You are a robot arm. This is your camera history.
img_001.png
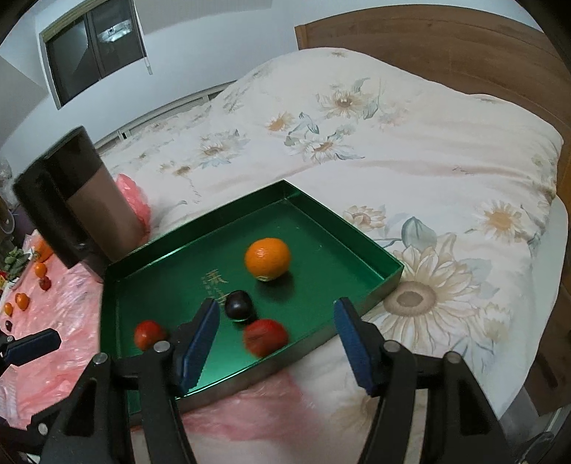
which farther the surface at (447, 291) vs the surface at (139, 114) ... The surface at (139, 114)
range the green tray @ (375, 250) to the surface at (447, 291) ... 0.085 m
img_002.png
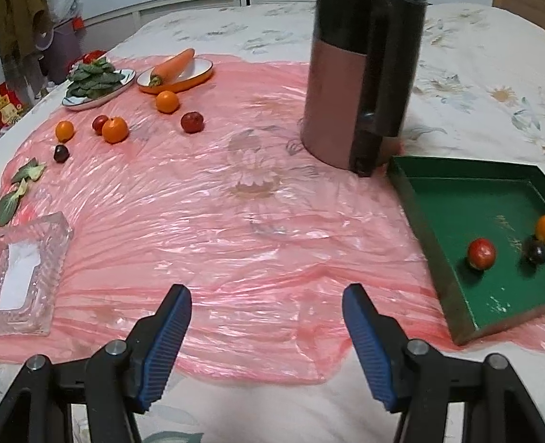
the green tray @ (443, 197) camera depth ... 0.314 m
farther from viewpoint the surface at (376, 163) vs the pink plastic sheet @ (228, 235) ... The surface at (376, 163)
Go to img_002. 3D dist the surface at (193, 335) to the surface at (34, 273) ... 0.182 m
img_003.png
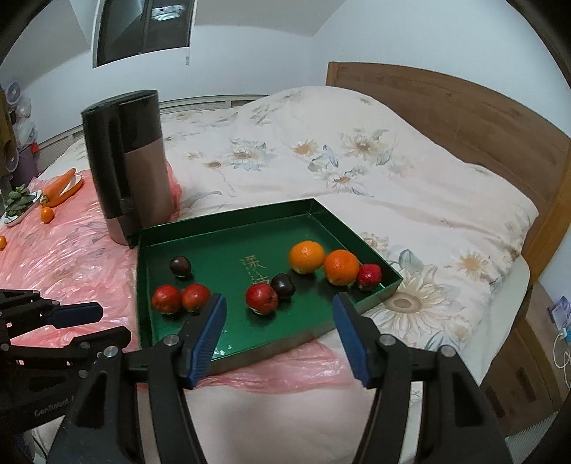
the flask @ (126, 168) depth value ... 0.238 m
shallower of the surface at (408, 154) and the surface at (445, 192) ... The surface at (445, 192)
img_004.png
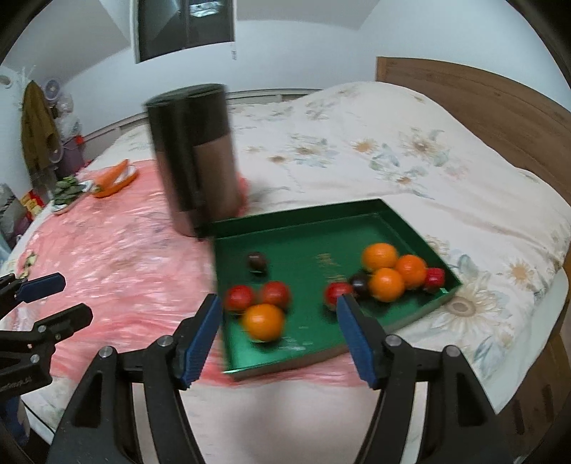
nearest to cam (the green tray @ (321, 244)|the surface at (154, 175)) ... The green tray @ (321, 244)
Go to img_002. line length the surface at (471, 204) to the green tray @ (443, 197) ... 0.042 m
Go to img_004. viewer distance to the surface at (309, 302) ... 0.242 m
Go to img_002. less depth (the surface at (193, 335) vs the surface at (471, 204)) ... The surface at (193, 335)
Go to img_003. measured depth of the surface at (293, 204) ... 0.382 m
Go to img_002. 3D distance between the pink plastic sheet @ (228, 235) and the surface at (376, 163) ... 0.211 m
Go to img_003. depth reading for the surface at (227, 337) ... 0.200 m
